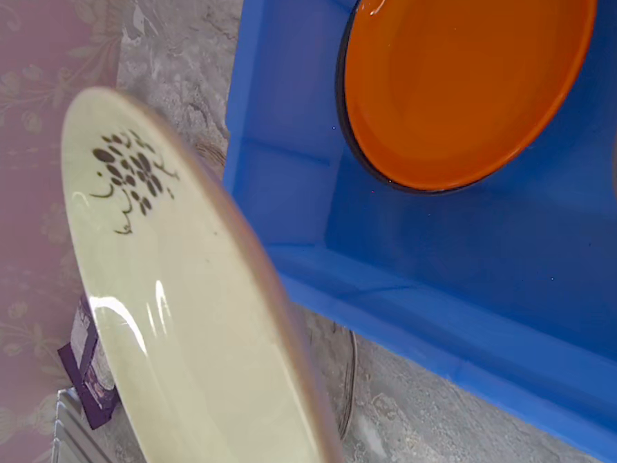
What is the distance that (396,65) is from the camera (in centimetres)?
29.9

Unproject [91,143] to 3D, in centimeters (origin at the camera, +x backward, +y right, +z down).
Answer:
(-13.9, -6.0, -2.2)

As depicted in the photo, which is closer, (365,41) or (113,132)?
(113,132)

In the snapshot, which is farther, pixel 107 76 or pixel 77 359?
pixel 107 76

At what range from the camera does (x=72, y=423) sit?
685 millimetres

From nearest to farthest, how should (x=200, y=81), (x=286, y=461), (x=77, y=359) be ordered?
1. (x=286, y=461)
2. (x=200, y=81)
3. (x=77, y=359)

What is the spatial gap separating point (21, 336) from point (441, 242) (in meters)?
0.619

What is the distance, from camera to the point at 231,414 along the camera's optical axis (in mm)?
142

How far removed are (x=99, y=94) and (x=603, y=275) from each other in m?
0.241

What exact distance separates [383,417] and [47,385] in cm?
58.9

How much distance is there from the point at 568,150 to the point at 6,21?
61.7 centimetres

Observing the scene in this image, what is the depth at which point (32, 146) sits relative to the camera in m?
0.629

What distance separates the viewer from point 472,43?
266 mm

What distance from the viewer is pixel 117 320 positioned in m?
0.180

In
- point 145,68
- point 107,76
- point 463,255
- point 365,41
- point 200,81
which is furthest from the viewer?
point 107,76

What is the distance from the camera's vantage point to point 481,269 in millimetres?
279

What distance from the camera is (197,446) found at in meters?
0.161

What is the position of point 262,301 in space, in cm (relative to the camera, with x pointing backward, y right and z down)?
(-8.0, -0.8, 1.2)

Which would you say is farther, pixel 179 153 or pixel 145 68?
pixel 145 68

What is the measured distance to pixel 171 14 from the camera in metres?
0.532

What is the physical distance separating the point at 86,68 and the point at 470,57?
1.809ft

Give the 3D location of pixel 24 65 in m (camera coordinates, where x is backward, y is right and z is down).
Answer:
(-0.607, -0.336, -0.181)
